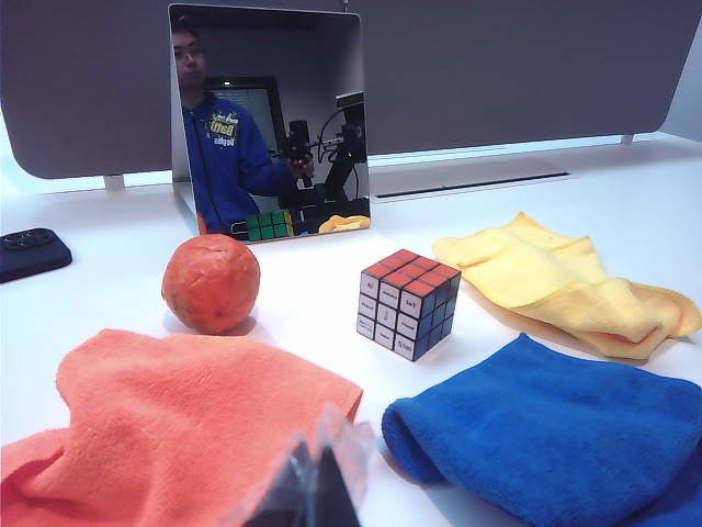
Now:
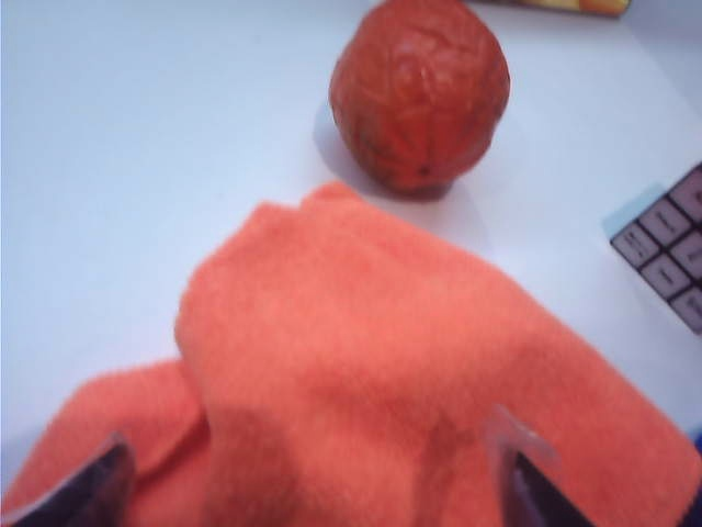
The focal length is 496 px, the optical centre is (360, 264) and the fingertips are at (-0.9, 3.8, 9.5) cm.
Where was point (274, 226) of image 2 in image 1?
[110, 335]
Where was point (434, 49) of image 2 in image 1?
[203, 254]
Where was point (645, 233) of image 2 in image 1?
[364, 317]
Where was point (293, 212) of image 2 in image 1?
[123, 330]
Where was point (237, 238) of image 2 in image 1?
[89, 342]
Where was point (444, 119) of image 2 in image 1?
[213, 281]
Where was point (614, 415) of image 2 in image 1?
[301, 375]
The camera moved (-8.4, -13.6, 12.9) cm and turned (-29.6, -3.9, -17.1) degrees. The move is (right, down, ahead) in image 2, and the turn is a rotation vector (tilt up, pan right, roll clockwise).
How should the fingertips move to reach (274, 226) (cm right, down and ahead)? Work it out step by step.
In image 1: (110, 335)
Lens distortion: small
With the camera's turn undone = (110, 335) rotated by (29.6, 3.9, 17.1) degrees = (158, -6)
Parallax in y = -6 − 226 = -232 px
Pixels from centre = -6 − 264 = -270 px
Depth = (focal length × move down − pixels from centre × move ahead) ÷ parallax = (496 × (-13.6) − (-270) × 12.9) ÷ (-232) = (-6745.6 − (-3483)) ÷ (-232) = -3262.6 ÷ (-232) = 14.1 cm
Right of the camera = (x − centre x) × depth ÷ focal length = (274 − 360) × 14.1 ÷ 496 = -2.4 cm
Down from the camera = (y − centre y) × depth ÷ focal length = (226 − 264) × 14.1 ÷ 496 = -1.1 cm
From the fingertips = (right, down, depth) − fingertips = (-2.4, -1.1, 14.1) − (-0.9, 3.8, 9.5) = (-1.5, -4.9, 4.6) cm
If I closed now, would that point be between the fingertips? no
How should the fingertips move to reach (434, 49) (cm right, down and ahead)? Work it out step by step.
In image 1: (203, 254)
Lens distortion: small
With the camera's turn undone = (203, 254) rotated by (29.6, 3.9, 17.1) degrees = (268, -77)
Parallax in x = 268 − 434 = -166 px
Pixels from centre = 268 − 360 = -92 px
Depth = (focal length × move right − pixels from centre × move ahead) ÷ parallax = (496 × (-8.4) − (-92) × 12.9) ÷ (-166) = (-4166.4 − (-1186.8)) ÷ (-166) = -2979.6 ÷ (-166) = 17.9 cm
Right of the camera = (x − centre x) × depth ÷ focal length = (434 − 360) × 17.9 ÷ 496 = 2.7 cm
Down from the camera = (y − centre y) × depth ÷ focal length = (49 − 264) × 17.9 ÷ 496 = -7.8 cm
From the fingertips = (right, down, depth) − fingertips = (2.7, -7.8, 17.9) − (-0.9, 3.8, 9.5) = (3.6, -11.6, 8.4) cm
If I closed now, would that point be between the fingertips? no
